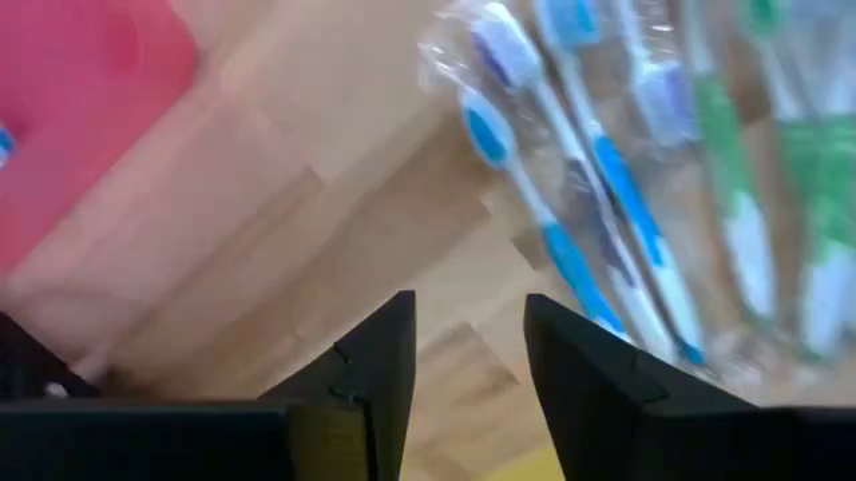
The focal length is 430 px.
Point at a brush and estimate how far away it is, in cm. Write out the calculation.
Pixel: (741, 215)
Opposite edges: (709, 166), (747, 157)
Size in the image = sqrt((747 - 709)^2 + (166 - 157)^2) = 39 px
Actual size ≈ 1.6 cm
Depth = focal length * actual size / size in the image = 430 * 1.6 / 39 = 17.6 cm
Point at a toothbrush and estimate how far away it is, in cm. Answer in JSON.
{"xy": [566, 19], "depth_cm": 16.6}
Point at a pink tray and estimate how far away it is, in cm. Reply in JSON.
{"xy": [96, 54], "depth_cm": 17.6}
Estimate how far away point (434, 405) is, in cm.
22.6
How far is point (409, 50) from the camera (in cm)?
17.4
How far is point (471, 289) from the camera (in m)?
0.205
